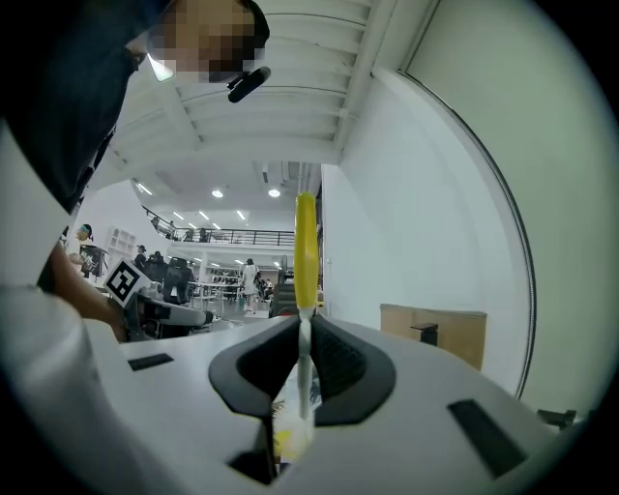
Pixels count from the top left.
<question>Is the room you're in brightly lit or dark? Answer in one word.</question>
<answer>Bright</answer>
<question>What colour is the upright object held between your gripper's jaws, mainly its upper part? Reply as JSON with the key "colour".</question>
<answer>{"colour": "yellow"}</answer>
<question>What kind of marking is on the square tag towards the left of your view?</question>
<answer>A black-and-white blocky marker pattern</answer>
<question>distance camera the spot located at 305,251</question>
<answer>0.1 m.</answer>
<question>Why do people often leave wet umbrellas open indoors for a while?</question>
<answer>To let them dry</answer>
